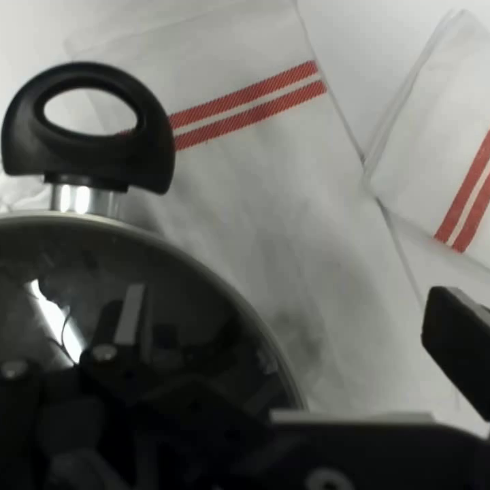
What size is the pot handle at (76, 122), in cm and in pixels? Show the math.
Actual size ~ 7.6 cm
Endpoints: (6, 114), (172, 135)
Apparent size = sqrt((172 - 6)**2 + (135 - 114)**2) = 167 px
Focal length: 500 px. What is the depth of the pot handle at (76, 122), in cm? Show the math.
Depth = focal length * actual size / apparent size = 500 * 7.6 / 167 = 22.8 cm
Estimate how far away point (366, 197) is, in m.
0.350
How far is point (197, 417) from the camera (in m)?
0.089
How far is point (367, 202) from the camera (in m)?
0.351
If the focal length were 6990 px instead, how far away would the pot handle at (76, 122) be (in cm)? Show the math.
Depth = focal length * actual size / apparent size = 6990 * 7.6 / 167 = 318.1 cm
